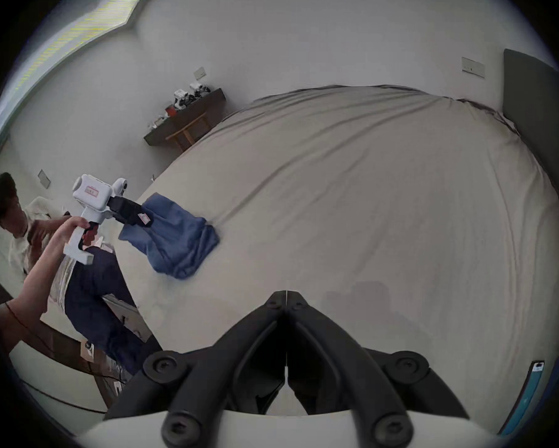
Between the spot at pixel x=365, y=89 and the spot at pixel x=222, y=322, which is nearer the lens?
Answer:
The spot at pixel x=222, y=322
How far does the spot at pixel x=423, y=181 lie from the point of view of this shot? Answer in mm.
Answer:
290 mm
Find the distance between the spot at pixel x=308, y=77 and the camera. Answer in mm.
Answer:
954 mm
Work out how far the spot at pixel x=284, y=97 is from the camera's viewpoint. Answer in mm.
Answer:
1021 mm
